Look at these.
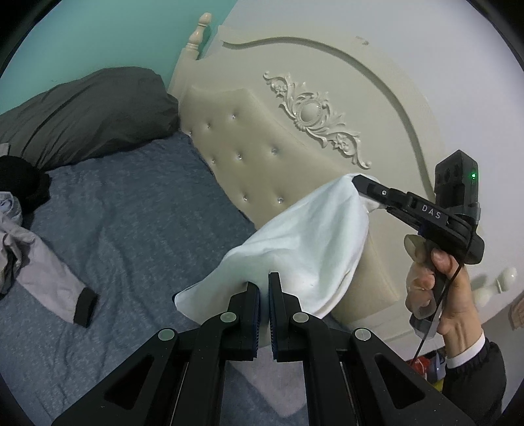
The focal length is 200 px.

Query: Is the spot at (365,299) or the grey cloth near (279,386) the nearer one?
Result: grey cloth near (279,386)
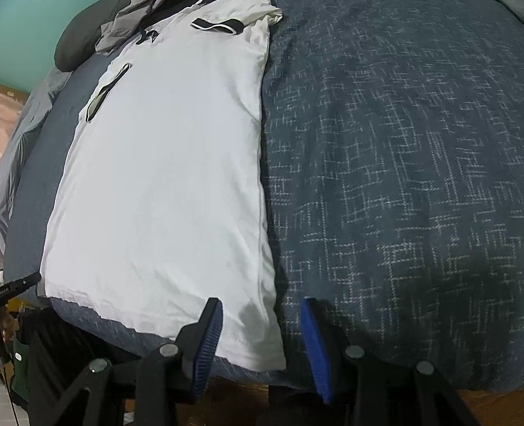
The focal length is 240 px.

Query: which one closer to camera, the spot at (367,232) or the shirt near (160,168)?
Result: spot at (367,232)
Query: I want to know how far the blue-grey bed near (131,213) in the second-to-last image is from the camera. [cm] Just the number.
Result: 49.7
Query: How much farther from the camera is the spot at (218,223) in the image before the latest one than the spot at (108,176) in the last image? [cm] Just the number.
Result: 33.2
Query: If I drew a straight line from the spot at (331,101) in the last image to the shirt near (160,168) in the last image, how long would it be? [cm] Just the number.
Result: 17.1
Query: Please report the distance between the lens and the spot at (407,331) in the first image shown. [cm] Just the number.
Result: 43.2
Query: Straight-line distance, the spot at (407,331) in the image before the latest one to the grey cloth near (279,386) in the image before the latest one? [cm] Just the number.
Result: 41.5
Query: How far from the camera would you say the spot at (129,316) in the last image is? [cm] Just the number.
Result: 18.7
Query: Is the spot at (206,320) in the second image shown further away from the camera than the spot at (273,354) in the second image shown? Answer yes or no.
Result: no
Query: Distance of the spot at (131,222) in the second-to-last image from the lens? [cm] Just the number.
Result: 48.1
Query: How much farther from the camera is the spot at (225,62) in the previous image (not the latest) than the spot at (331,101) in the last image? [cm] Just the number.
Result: 37.2
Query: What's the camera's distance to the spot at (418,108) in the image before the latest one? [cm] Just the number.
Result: 27.3
